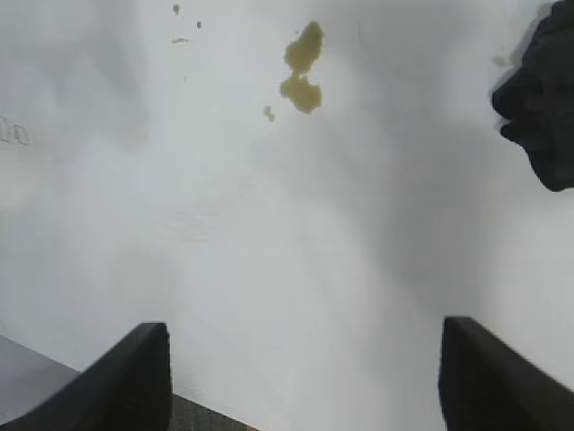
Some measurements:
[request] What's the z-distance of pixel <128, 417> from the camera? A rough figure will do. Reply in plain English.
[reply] The camera is separated from pixel <128, 417> by 4in.
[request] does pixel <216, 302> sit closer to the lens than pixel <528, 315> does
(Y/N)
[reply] N
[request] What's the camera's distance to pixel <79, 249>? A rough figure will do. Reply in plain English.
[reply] Pixel <79, 249> sits 24in from the camera.
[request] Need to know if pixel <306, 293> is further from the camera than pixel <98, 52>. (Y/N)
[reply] N
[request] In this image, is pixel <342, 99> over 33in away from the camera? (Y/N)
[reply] N
